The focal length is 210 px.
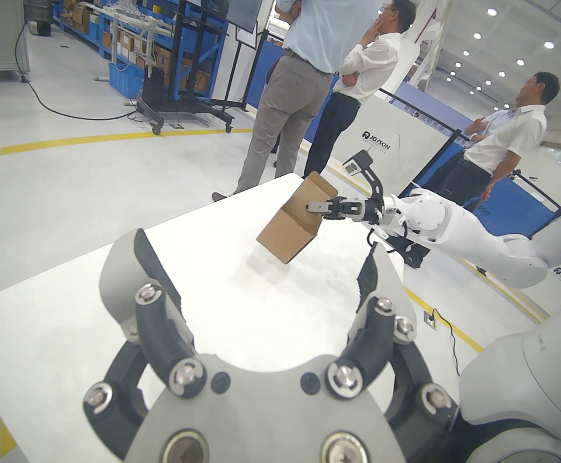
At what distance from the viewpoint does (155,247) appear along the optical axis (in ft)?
1.34

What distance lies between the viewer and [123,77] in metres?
2.17

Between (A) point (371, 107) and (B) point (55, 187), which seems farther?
(A) point (371, 107)

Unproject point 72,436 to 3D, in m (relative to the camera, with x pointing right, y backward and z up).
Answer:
(-0.208, -0.192, -0.214)

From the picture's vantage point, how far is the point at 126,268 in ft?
0.27

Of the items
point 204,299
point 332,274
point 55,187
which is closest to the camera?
point 204,299

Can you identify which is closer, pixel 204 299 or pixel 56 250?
pixel 204 299

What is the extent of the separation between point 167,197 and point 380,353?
1550mm

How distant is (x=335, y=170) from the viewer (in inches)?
125.52

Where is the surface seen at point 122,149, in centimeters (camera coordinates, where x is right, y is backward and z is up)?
(-113.4, -158.3, 67.0)

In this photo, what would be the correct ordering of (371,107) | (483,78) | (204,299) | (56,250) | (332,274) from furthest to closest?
(483,78)
(371,107)
(56,250)
(332,274)
(204,299)

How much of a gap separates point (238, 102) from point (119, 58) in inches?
68.45

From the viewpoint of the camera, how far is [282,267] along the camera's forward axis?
1.713 feet

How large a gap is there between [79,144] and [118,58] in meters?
2.20

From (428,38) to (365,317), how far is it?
656.0 centimetres

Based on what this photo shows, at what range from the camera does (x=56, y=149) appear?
131.2 cm

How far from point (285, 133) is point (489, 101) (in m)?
5.97

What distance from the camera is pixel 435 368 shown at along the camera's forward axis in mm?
1276

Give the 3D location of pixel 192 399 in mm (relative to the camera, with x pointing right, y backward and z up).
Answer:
(-20, -55, -44)

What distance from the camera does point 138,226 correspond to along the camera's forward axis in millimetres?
1154

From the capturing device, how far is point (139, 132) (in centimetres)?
184.7

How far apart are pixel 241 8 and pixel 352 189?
7.838 feet
